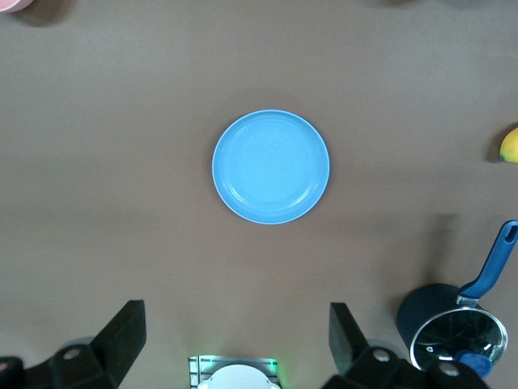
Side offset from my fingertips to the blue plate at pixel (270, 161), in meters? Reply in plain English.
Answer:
The arm's lateral step to align the jaws with the blue plate at pixel (270, 161) is 0.031 m to the right.
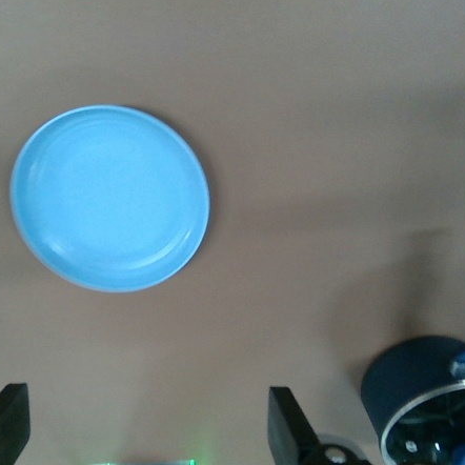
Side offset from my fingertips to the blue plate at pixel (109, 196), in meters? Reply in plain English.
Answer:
The arm's lateral step to align the jaws with the blue plate at pixel (109, 196) is 0.059 m to the left.
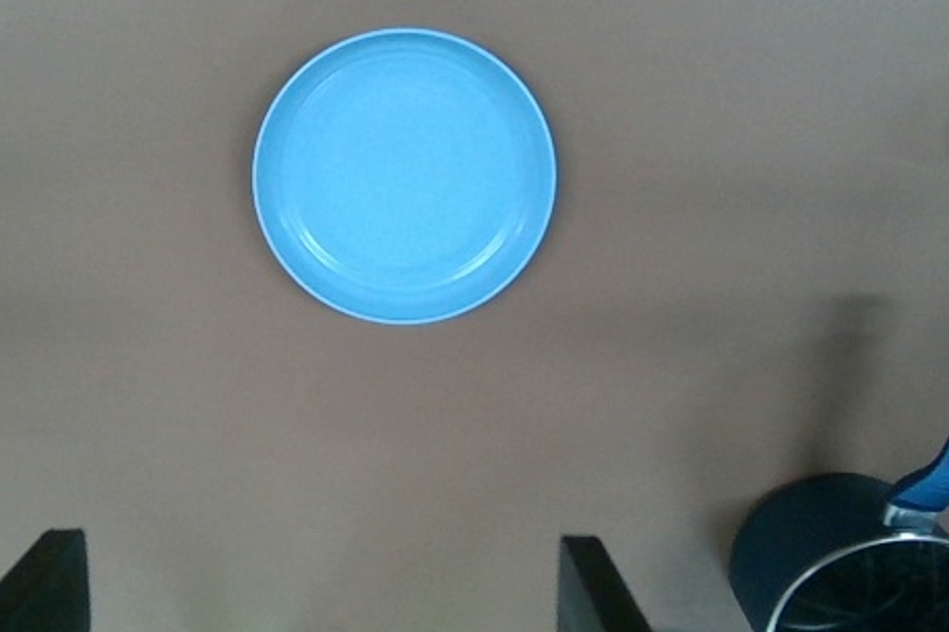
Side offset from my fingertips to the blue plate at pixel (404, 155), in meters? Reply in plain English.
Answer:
The arm's lateral step to align the jaws with the blue plate at pixel (404, 155) is 0.028 m to the right.
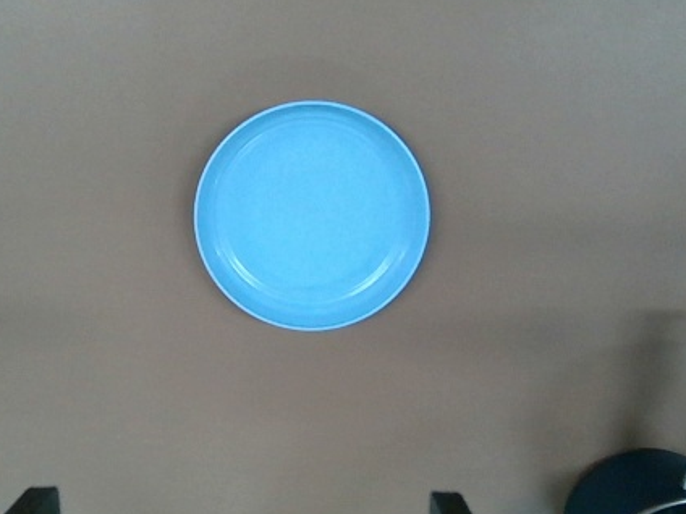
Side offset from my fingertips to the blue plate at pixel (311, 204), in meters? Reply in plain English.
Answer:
The arm's lateral step to align the jaws with the blue plate at pixel (311, 204) is 0.031 m to the right.
